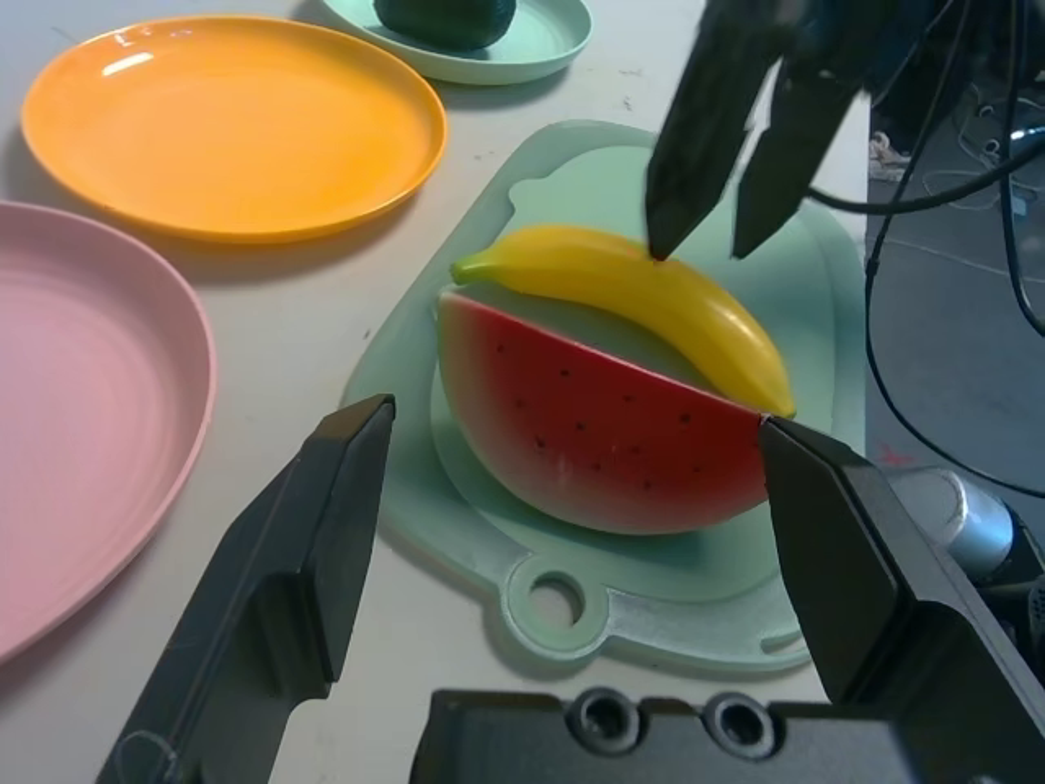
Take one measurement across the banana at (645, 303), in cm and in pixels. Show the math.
Physical size ~ 14.0 cm
Edge pixels: (498, 241), (782, 362)
Apparent size = sqrt((782 - 498)**2 + (362 - 241)**2) = 309 px
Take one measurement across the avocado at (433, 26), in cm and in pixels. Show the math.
Physical size ~ 8.1 cm
Edge pixels: (387, 26), (508, 26)
Apparent size = 508 - 387 = 121 px
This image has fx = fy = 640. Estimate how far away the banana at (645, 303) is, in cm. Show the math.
Distance from the camera = focal length * physical size / apparent size = 640 * 14.0 / 309 = 29.0 cm
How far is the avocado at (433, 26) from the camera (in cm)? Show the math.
Distance from the camera = focal length * physical size / apparent size = 640 * 8.1 / 121 = 42.8 cm
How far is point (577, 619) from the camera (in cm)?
21.4
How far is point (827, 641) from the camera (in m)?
0.097
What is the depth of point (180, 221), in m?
0.292
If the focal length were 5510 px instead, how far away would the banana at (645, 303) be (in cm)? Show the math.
Distance from the camera = focal length * physical size / apparent size = 5510 * 14.0 / 309 = 249.6 cm
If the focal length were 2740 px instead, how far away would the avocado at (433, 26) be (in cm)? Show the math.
Distance from the camera = focal length * physical size / apparent size = 2740 * 8.1 / 121 = 183.4 cm
